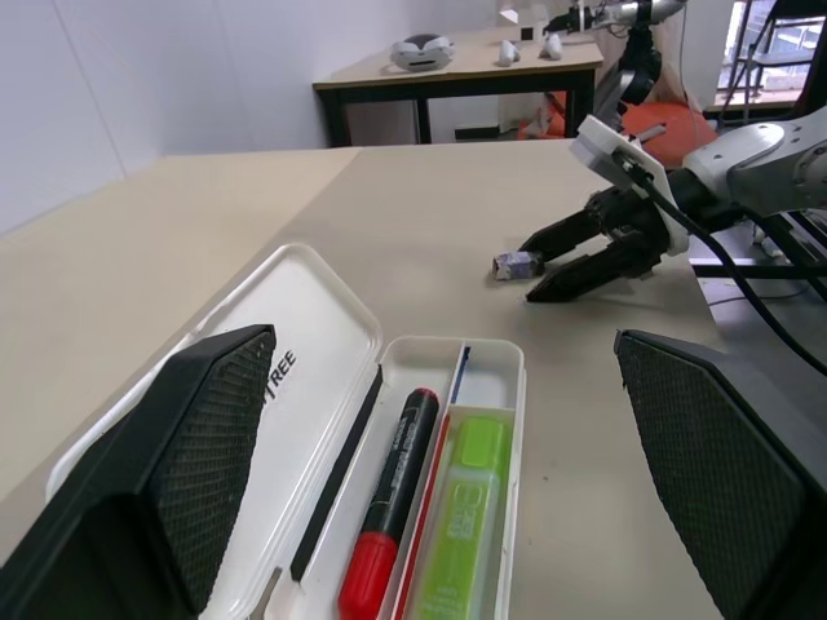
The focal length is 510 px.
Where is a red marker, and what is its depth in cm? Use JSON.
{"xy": [371, 561], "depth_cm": 21.3}
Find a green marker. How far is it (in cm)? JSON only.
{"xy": [452, 587], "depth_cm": 20.2}
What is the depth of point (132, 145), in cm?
78.4
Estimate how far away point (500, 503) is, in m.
0.23
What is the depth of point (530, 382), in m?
0.31
